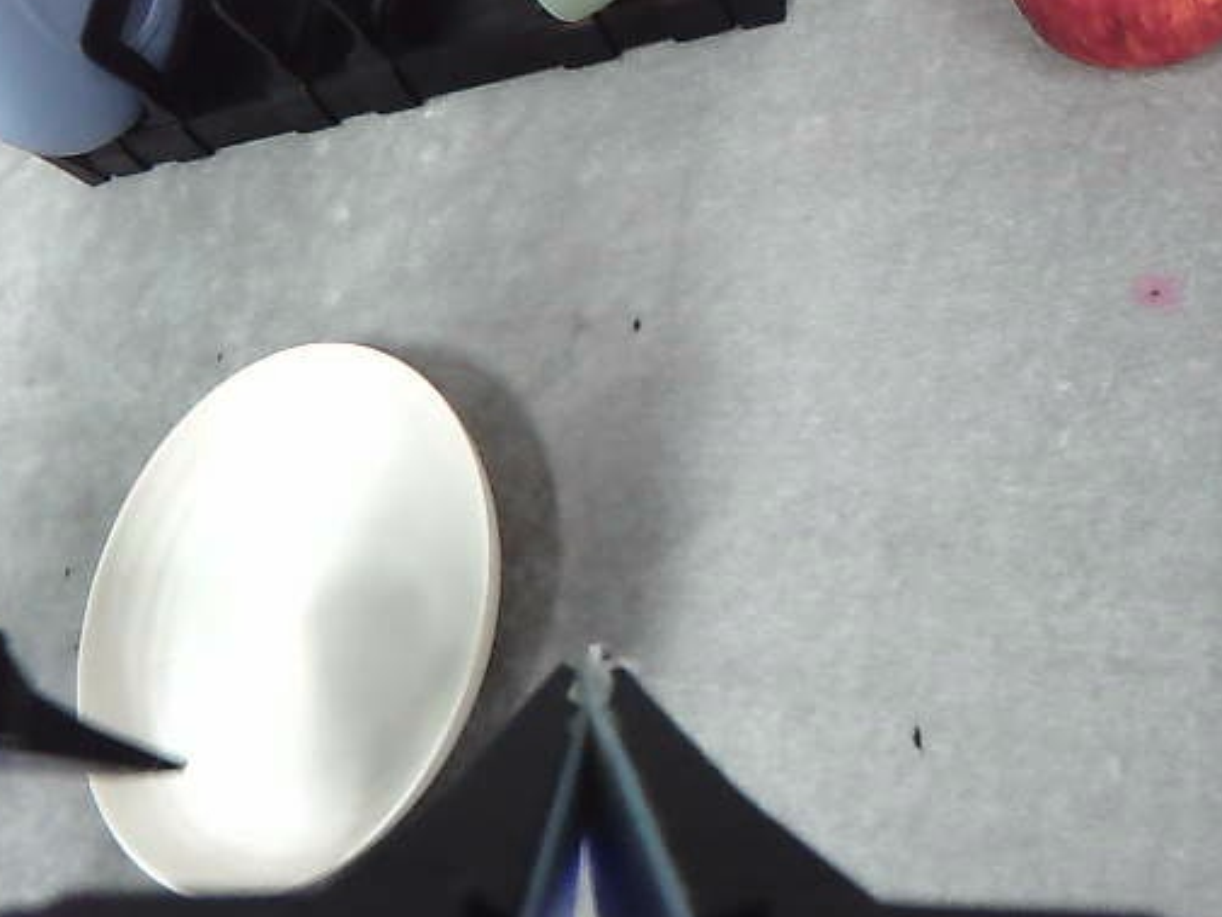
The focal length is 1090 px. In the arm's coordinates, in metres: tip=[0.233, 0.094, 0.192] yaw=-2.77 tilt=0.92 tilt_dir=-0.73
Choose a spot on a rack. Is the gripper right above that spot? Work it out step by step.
Rack: at (441, 22)
Where the gripper would land: (961, 832)
Offset right in the picture ~ -0.169 m
Offset up in the picture ~ 0.333 m
Picture right, in the arm's axes = (cos(yaw), sin(yaw)) = (cos(-2.77), sin(-2.77)) = (-0.932, -0.363)
Picture up, in the arm's axes = (-sin(yaw), cos(yaw)) = (0.363, -0.932)
Move = offset right * picture right + offset up * picture up = -0.169 * (-0.932, -0.363) + 0.333 * (0.363, -0.932) = (0.278, -0.249) m
Goal = tip + move = (0.233, 0.094) + (0.278, -0.249) = (0.511, -0.155) m
Distance to move = sqrt(0.278**2 + (-0.249)**2) = 0.373 m
Lined up (within 0.02 m)? 0.373 >= 0.02, so no
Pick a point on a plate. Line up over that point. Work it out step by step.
Plate: at (296, 601)
Where the gripper would land: (961, 832)
Offset right in the picture ~ -0.241 m
Offset up in the picture ~ 0.096 m
Picture right, in the arm's axes = (cos(yaw), sin(yaw)) = (cos(-2.77), sin(-2.77)) = (-0.932, -0.363)
Picture up, in the arm's axes = (-sin(yaw), cos(yaw)) = (0.363, -0.932)
Move = offset right * picture right + offset up * picture up = -0.241 * (-0.932, -0.363) + 0.096 * (0.363, -0.932) = (0.259, -0.002) m
Goal = tip + move = (0.233, 0.094) + (0.259, -0.002) = (0.492, 0.092) m
Distance to move = sqrt(0.259**2 + (-0.002)**2) = 0.259 m
Lined up before the move (within 0.02 m)? 0.259 >= 0.02, so no
